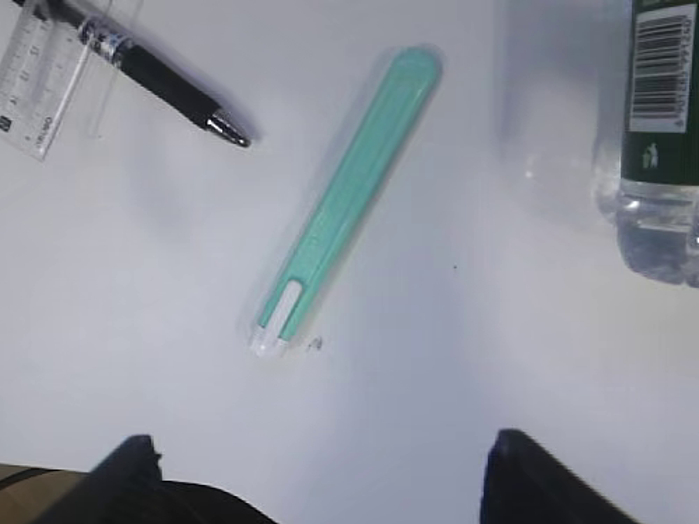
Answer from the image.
Prompt: What is the depth value of the bottle?
Response: 18.4 cm

Prompt: Tell me the sideways distance I'd have to cover to line up with the bottle.
Response: right: 10.1 cm

Prompt: on the wrist cam picture how far up or down is the bottle from where the fingers aim
Response: up: 2.2 cm

